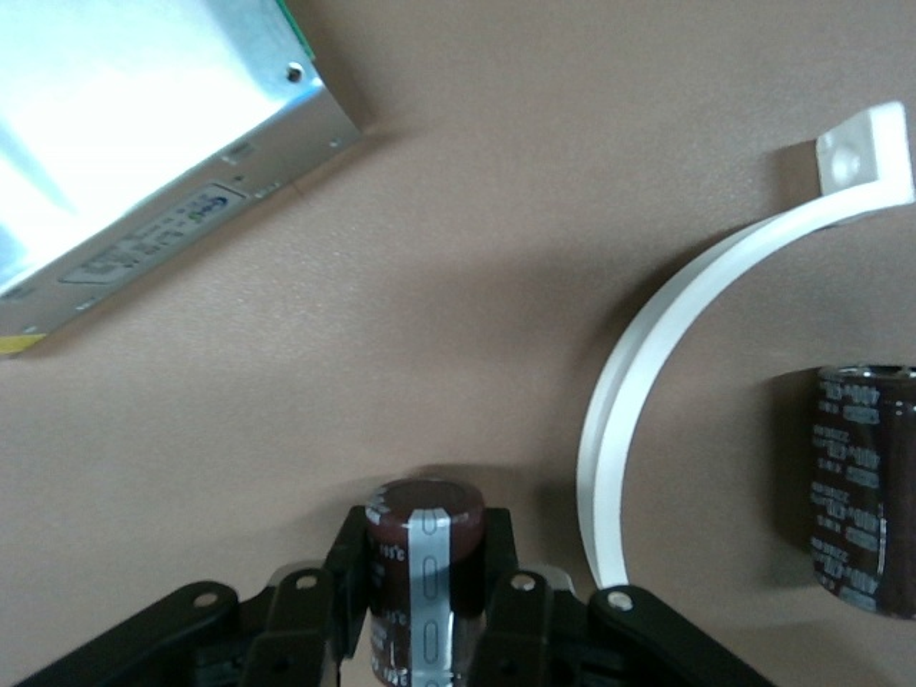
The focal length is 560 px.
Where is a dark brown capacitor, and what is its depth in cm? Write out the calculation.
Pixel: (863, 487)
Endpoints: (863, 365), (863, 607)
Apparent size = 607 - 365 = 242 px
Actual size ~ 6.3 cm
Distance from the camera = focal length * actual size / apparent size = 560 * 6.3 / 242 = 14.6 cm
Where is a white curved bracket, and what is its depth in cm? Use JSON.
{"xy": [863, 156], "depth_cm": 13.6}
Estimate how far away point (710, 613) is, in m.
0.17
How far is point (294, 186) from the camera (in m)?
0.16
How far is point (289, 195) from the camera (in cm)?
16.1
